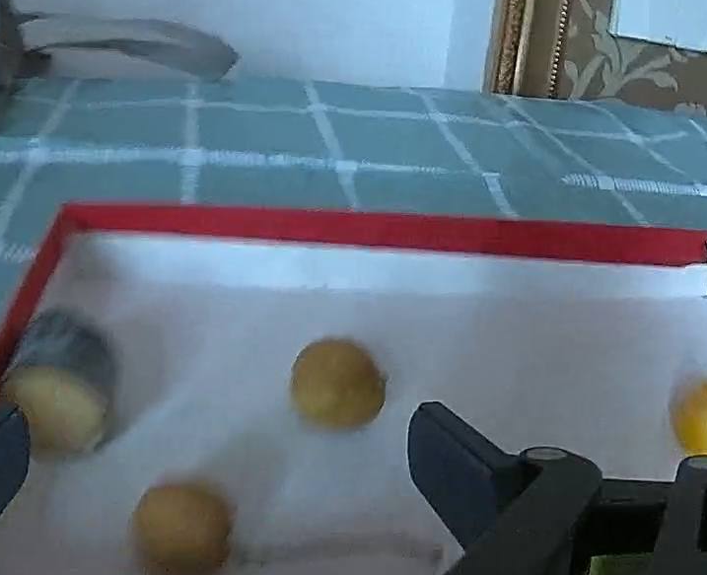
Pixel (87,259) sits 12 inches from the camera.
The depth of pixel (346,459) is 9 inches.
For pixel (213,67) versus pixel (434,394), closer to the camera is pixel (434,394).
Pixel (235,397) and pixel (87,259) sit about 4 inches from each other.
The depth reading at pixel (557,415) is 10 inches.
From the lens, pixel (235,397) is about 10 inches away.
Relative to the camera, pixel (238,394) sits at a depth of 10 inches.
